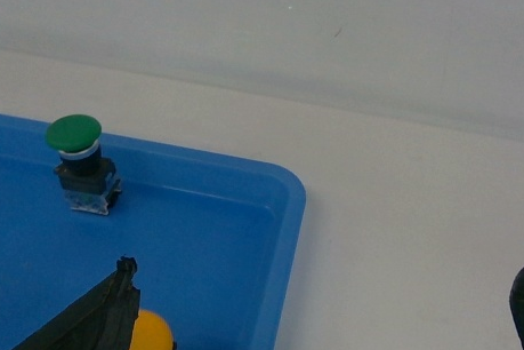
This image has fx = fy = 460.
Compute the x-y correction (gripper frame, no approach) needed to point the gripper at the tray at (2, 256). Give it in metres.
In the end effector's frame, pointing the fingers straight at the tray at (2, 256) calls for a shift of 0.21 m to the left and 0.14 m down.
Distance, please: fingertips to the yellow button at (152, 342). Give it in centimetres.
Approximately 14 cm.
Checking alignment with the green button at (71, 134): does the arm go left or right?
Left!
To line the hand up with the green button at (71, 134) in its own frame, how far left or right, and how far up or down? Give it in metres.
The gripper should go 0.16 m to the left and 0.06 m down.
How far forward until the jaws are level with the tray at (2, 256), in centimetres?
18 cm.
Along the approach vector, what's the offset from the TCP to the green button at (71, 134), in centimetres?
21 cm in the pointing direction.
